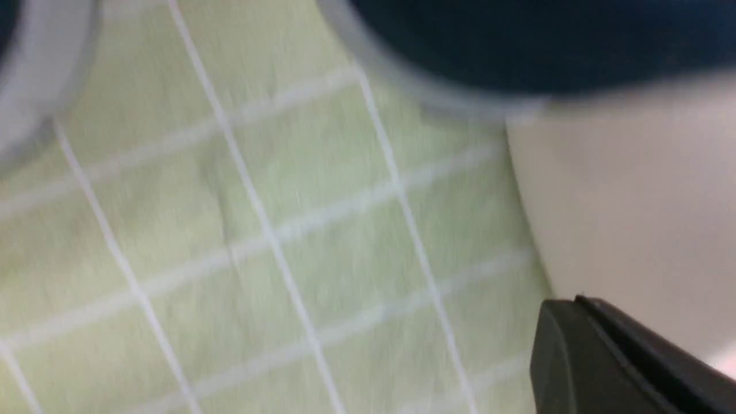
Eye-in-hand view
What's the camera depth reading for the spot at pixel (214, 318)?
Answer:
The range from the camera to the spot at pixel (214, 318) is 18.7cm.
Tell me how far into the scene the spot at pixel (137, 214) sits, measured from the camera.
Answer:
Measured from the camera, the spot at pixel (137, 214) is 17.7cm away.
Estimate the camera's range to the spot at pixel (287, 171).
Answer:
The spot at pixel (287, 171) is at a depth of 18.2cm.
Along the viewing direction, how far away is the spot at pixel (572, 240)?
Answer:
The camera sees the spot at pixel (572, 240) at a depth of 17.1cm.
